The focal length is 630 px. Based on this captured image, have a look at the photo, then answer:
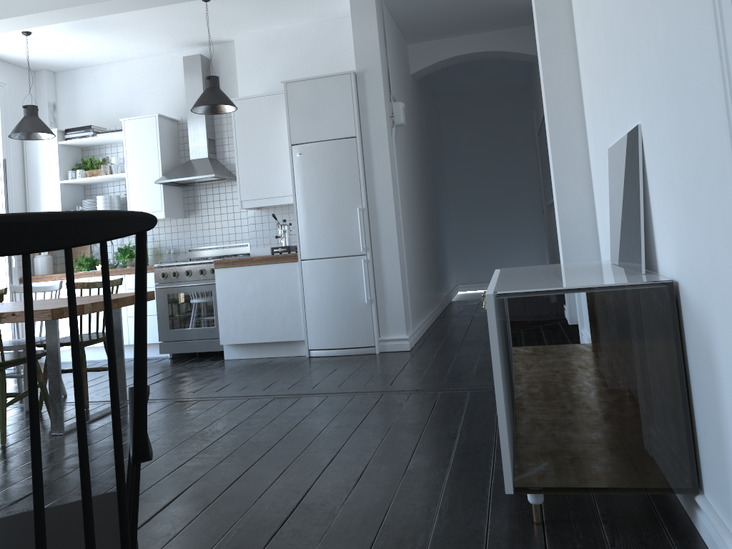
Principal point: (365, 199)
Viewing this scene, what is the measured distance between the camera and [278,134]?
579cm

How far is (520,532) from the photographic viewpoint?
1.92 m

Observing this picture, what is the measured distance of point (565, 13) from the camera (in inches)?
141

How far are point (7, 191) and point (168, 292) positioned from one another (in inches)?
78.0

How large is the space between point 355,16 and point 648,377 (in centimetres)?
558

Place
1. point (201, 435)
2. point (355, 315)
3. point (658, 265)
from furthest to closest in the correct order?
point (355, 315) → point (201, 435) → point (658, 265)

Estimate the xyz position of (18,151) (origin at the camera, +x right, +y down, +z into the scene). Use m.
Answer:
(-3.61, -0.50, 6.53)

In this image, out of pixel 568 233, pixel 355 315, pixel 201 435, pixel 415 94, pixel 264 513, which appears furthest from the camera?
pixel 415 94

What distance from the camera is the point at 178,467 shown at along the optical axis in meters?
2.82

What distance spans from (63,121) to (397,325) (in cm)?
442

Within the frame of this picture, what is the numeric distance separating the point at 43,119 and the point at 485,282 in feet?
21.3

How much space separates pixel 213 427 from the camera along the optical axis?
11.2ft

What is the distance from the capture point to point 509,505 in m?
2.12

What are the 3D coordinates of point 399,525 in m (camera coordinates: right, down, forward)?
(0.11, 1.06, 2.05)

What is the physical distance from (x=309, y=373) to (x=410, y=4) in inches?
137

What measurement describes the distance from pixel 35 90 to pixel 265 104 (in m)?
2.88

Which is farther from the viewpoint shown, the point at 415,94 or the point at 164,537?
the point at 415,94

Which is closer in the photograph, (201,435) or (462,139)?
(201,435)

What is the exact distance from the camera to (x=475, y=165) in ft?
32.5

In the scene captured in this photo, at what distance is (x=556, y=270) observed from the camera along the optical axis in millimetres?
1477

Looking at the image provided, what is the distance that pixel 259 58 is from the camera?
6280mm

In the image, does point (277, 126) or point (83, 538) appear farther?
point (277, 126)

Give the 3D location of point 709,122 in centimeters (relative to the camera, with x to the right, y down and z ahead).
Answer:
(78, -17, 142)
